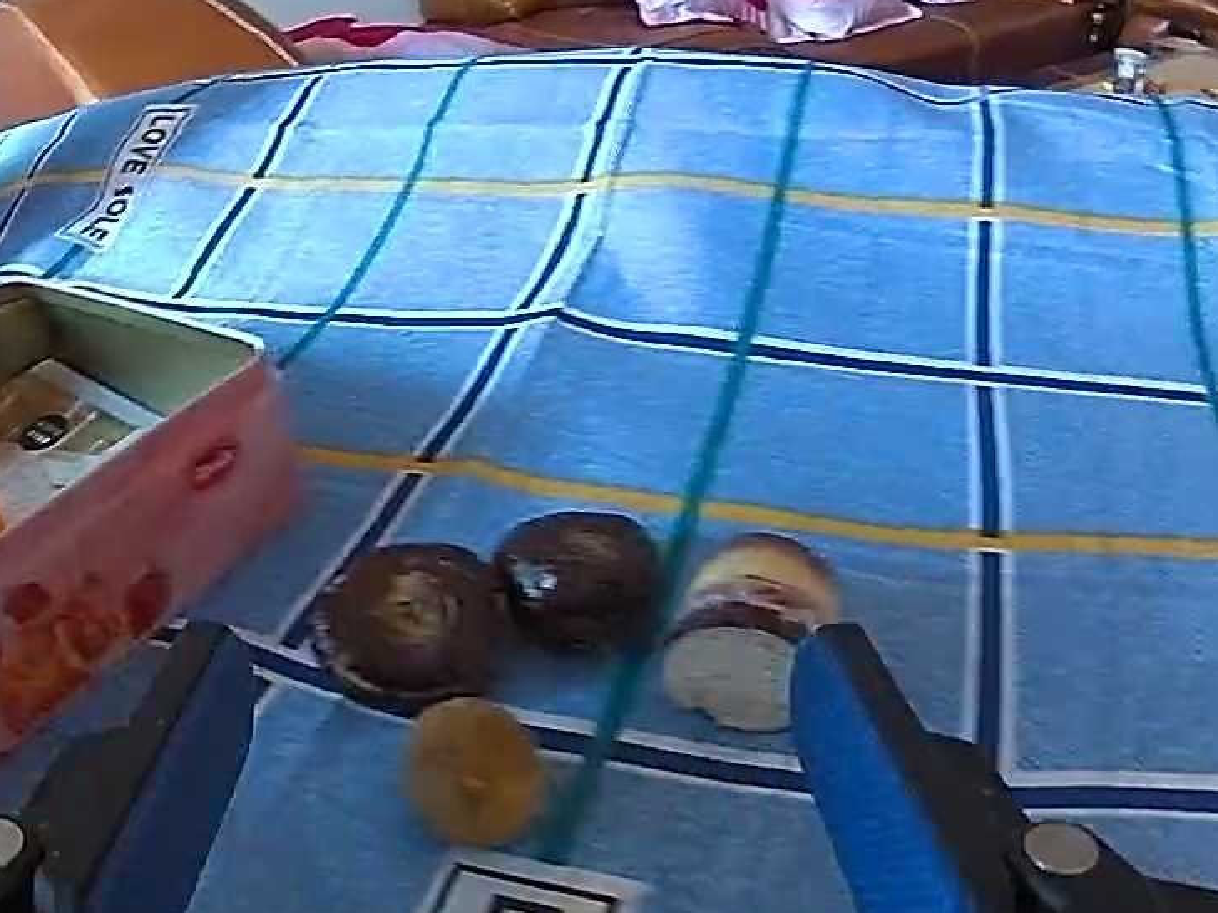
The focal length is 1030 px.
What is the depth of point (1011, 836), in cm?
7.3
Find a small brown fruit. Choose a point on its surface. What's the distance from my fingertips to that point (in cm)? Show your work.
Where the fingertips would meet: pixel (524, 654), depth ≈ 12.9 cm
Small brown fruit: pixel (475, 770), depth ≈ 17.3 cm
Forward = object depth − fingertip depth = 17.3 − 12.9 = 4.4 cm
Right of the fingertips ≈ -0.8 cm
Down from the fingertips ≈ 3.4 cm
Straight-line distance = √(forward² + right² + down²) = √(4.4² + (-0.8)² + 3.4²) = 5.6 cm
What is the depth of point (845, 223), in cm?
35.3
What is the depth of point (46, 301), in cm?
33.7
